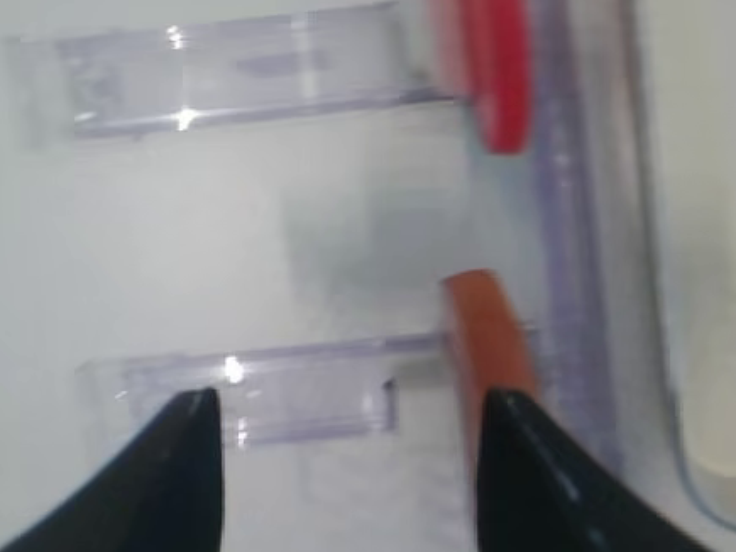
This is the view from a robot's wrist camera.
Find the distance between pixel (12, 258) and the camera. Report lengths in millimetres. around 291 mm
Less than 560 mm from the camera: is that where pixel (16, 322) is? yes
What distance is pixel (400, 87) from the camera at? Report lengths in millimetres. around 280 mm
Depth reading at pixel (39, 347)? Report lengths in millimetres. around 297 mm
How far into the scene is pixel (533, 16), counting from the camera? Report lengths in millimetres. around 278 mm
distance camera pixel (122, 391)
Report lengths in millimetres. around 299 mm
